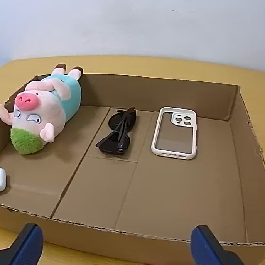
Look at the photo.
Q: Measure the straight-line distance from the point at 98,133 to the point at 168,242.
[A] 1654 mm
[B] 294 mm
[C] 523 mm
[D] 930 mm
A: [B]
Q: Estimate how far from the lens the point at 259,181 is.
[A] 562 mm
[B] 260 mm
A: [B]
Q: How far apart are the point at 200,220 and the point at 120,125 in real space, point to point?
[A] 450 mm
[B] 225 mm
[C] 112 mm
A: [B]
